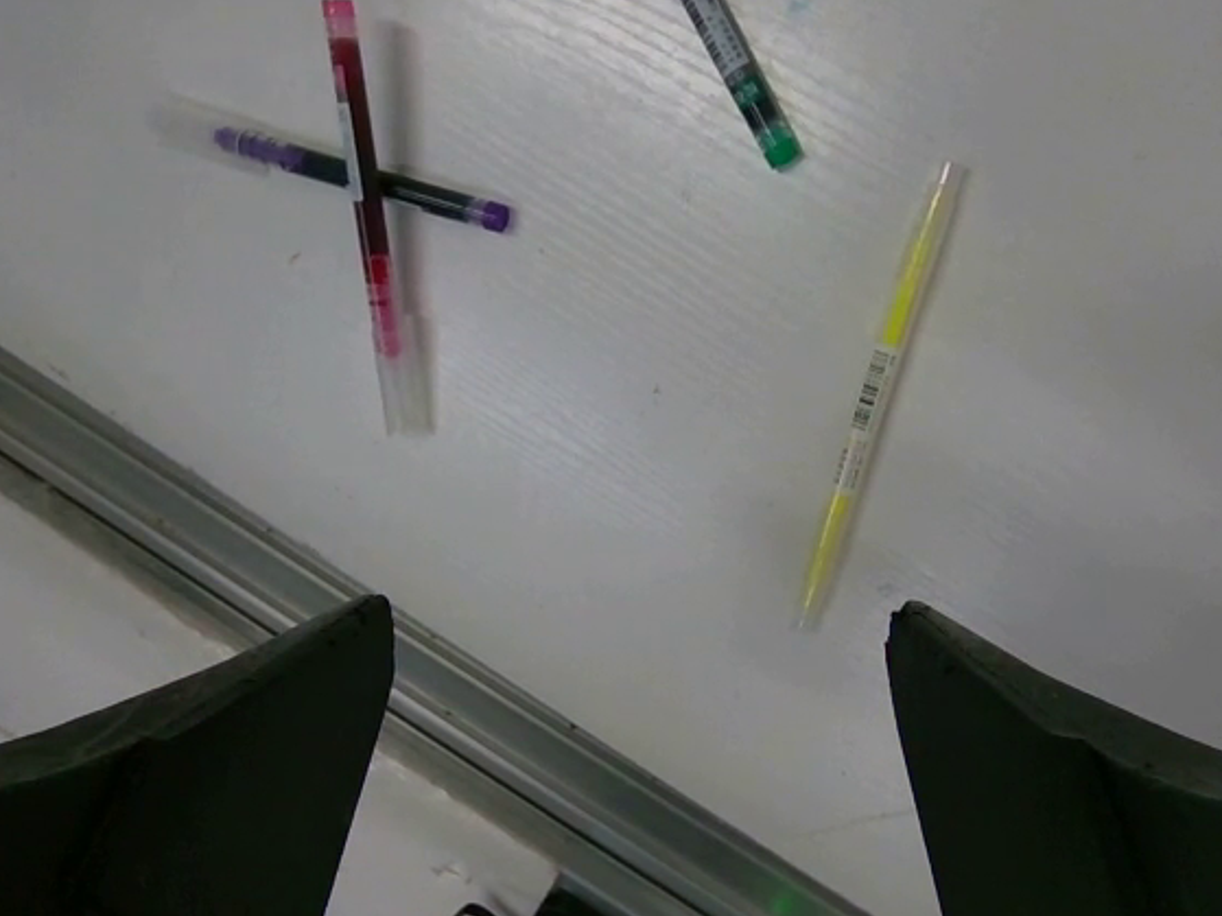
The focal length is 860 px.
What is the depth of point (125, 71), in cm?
30.9
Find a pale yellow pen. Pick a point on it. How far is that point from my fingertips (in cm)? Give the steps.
Where the fingertips would meet: at (636, 618), depth ~ 14.9 cm
Pale yellow pen: at (882, 394), depth ~ 26.0 cm
Forward = object depth - fingertip depth = 26.0 - 14.9 = 11.1 cm
Right of the fingertips ~ 7.0 cm
Down from the fingertips ~ -5.3 cm
Distance = sqrt(forward**2 + right**2 + down**2) = sqrt(11.1**2 + 7.0**2 + (-5.3)**2) = 14.2 cm
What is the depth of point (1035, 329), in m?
0.246
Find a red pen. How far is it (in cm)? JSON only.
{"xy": [368, 208], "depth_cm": 28.2}
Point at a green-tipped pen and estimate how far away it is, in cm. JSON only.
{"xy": [739, 77], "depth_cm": 24.3}
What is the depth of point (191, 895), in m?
0.088
